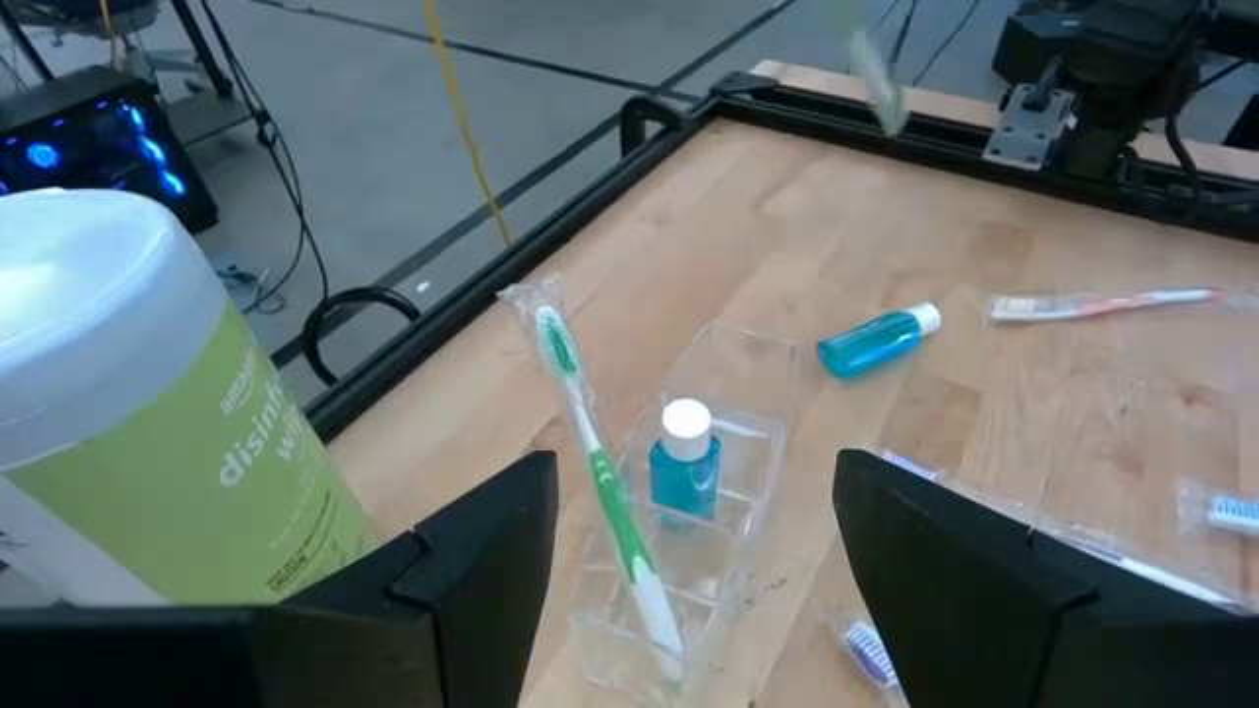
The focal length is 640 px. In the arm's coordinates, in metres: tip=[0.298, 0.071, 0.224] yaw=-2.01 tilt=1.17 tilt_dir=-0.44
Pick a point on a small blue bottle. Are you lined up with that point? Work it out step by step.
Small blue bottle: at (685, 467)
Spot straight below the gripper: below the image
Offset right in the image ≈ 0.014 m
Offset up in the image ≈ 0.133 m
Image right, in the arm's axes = (cos(yaw), sin(yaw)) = (cos(-2.01), sin(-2.01)) = (-0.425, -0.905)
Image up, in the arm's axes = (-sin(yaw), cos(yaw)) = (0.905, -0.425)
Move = offset right * image right + offset up * image up = 0.014 * (-0.425, -0.905) + 0.133 * (0.905, -0.425) = (0.114, -0.069) m
Goal = tip + move = (0.298, 0.071) + (0.114, -0.069) = (0.412, 0.002) m
Length of the move = sqrt(0.114^2 + (-0.069)^2) = 0.133 m
Lined up (within 0.02 m)? 0.133 >= 0.02, so no
